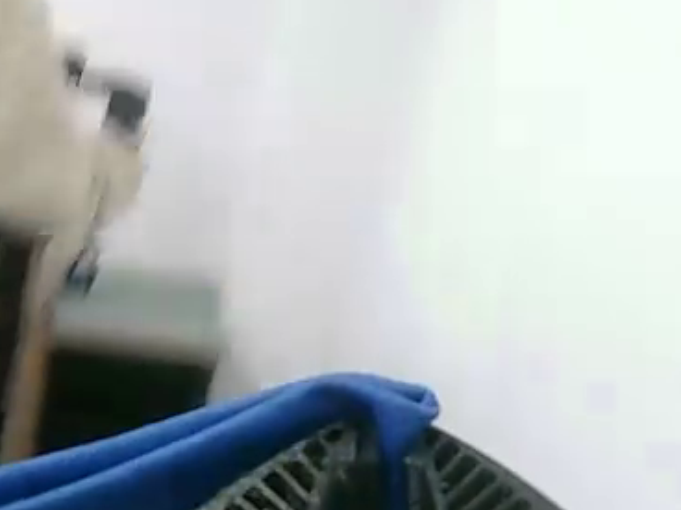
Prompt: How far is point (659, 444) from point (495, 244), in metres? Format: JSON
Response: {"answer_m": 0.242}

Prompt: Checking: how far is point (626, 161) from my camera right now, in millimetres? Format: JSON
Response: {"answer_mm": 550}

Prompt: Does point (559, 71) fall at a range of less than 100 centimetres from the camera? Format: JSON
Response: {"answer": true}

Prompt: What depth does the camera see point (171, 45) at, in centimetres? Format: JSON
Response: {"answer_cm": 137.4}

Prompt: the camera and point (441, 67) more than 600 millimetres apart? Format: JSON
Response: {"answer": true}

